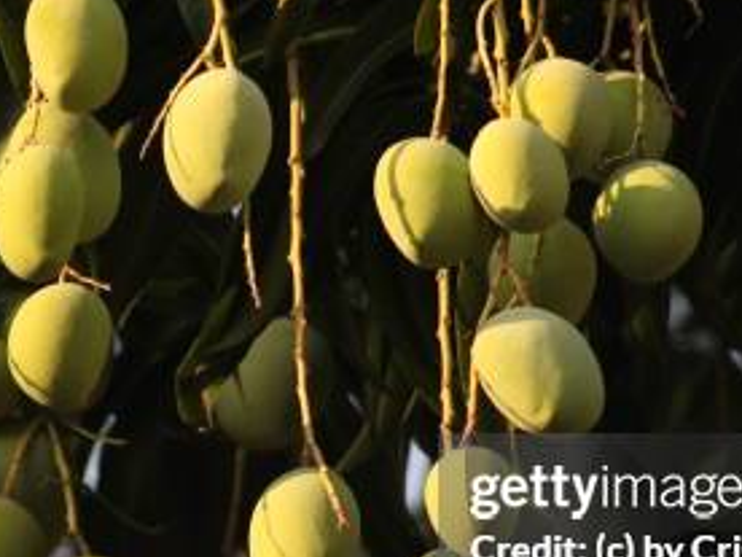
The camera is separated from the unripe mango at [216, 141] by 9 ft.
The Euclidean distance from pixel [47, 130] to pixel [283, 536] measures 1 ft.
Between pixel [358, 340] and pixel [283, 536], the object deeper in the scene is pixel [358, 340].
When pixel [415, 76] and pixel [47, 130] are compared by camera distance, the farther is pixel [415, 76].
